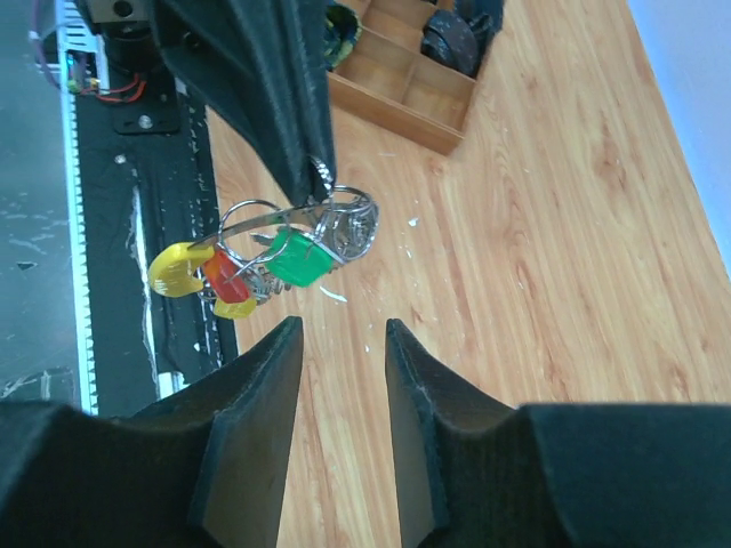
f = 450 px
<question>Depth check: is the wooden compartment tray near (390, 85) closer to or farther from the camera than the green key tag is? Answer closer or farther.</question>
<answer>farther</answer>
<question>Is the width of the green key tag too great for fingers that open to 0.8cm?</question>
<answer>yes</answer>
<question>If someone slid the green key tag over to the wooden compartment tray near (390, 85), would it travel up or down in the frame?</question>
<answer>up</answer>
